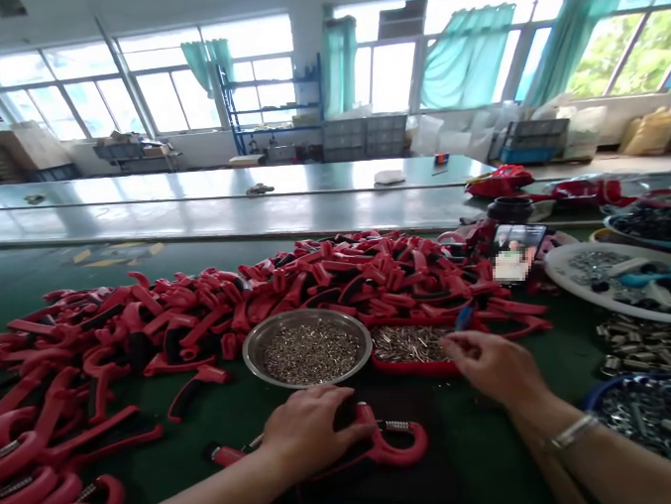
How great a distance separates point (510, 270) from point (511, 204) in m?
0.160

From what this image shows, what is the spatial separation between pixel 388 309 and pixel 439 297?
0.317 ft

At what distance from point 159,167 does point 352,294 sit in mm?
6731

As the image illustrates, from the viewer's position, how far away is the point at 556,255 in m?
0.703

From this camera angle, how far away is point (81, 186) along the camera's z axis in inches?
220.14

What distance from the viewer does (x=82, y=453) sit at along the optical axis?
286 millimetres

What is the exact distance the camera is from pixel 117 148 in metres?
5.911

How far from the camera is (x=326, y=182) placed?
6.539 meters

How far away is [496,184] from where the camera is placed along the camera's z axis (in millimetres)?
1254

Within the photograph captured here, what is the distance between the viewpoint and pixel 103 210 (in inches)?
254.16

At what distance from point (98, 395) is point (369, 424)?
0.357m

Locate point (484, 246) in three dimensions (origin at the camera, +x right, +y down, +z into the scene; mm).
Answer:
(291, -8, 649)

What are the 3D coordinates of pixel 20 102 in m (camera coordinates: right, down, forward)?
(-5.334, -3.311, 5.275)

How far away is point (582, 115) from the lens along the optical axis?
4.869 meters

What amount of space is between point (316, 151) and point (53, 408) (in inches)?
216.99

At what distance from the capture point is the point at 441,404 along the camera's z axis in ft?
1.227

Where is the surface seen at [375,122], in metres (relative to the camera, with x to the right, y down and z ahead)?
(0.517, -2.338, 4.818)
